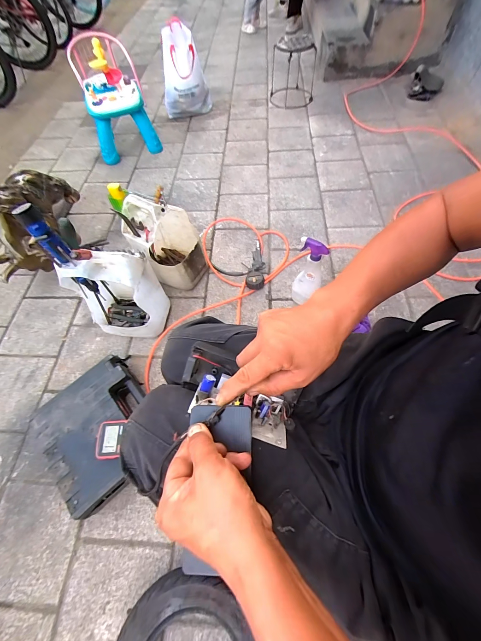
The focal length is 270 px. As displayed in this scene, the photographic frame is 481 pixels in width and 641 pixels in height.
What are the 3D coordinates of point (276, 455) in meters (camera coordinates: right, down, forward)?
(0.047, 0.178, 0.349)

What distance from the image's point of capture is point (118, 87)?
4.025 ft

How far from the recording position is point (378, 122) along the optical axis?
152.8cm

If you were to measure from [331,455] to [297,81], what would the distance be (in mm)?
2425

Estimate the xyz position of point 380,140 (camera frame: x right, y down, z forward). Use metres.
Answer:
(0.770, -0.991, 1.459)

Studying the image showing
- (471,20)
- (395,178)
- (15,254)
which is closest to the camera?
(15,254)

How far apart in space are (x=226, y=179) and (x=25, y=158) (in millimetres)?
1089

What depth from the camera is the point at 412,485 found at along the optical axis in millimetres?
228

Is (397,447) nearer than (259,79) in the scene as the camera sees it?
Yes

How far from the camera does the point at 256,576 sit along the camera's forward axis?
0.201 metres

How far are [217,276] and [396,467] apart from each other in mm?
905

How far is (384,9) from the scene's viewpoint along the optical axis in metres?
1.630

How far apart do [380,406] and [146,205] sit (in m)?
0.798

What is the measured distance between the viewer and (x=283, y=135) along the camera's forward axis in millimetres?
1542

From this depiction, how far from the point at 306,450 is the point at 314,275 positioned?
600mm

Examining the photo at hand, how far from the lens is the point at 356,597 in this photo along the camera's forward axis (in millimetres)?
277

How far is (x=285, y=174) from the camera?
4.484 ft

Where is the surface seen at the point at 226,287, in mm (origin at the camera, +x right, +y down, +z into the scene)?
(-54, -130, 1043)

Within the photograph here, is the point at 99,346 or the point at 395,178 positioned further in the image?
the point at 395,178

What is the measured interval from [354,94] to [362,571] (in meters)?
2.285

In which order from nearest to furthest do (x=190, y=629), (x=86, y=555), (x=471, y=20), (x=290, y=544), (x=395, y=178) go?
(x=290, y=544) → (x=190, y=629) → (x=86, y=555) → (x=395, y=178) → (x=471, y=20)

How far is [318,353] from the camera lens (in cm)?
29.6

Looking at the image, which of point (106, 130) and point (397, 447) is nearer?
point (397, 447)
